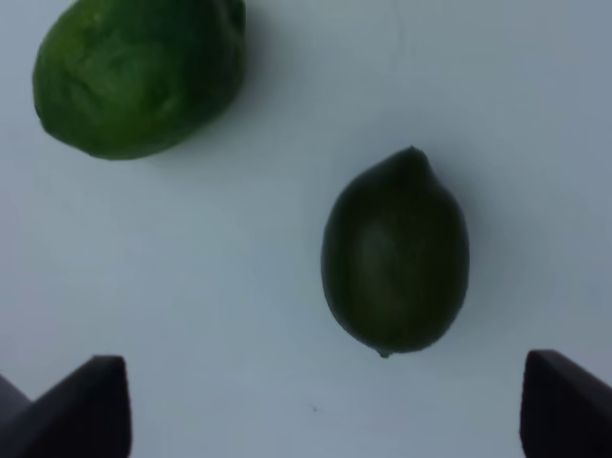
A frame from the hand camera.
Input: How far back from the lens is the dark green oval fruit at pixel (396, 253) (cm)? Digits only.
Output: 21.4
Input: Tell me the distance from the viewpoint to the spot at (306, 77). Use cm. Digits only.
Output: 26.3
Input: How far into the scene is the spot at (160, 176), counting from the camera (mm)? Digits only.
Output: 273
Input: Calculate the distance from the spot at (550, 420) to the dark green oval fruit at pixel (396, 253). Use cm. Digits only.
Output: 11.6
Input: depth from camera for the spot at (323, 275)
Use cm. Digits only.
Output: 23.7
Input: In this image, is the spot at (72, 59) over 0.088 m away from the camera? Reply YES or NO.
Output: YES
